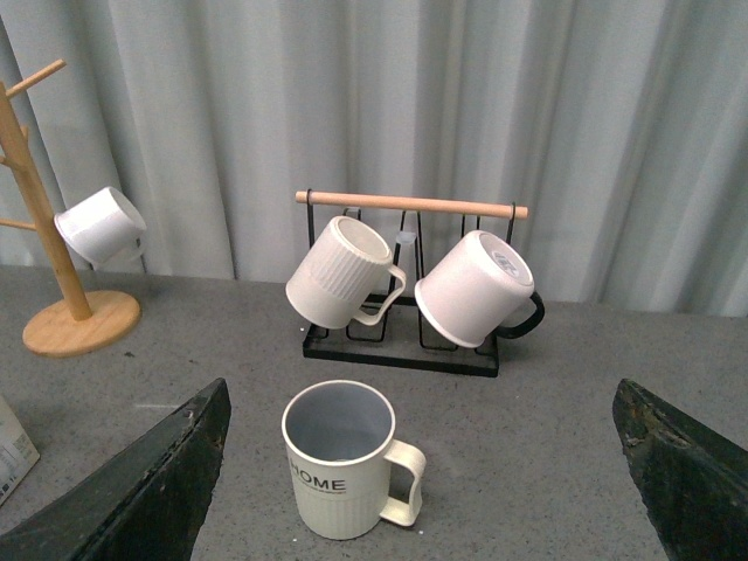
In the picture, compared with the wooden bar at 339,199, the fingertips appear lower.
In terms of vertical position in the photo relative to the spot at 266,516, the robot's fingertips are further up.
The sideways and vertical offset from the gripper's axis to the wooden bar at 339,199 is 0.048 m left and 0.104 m down.
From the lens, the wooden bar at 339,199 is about 0.511 m away.
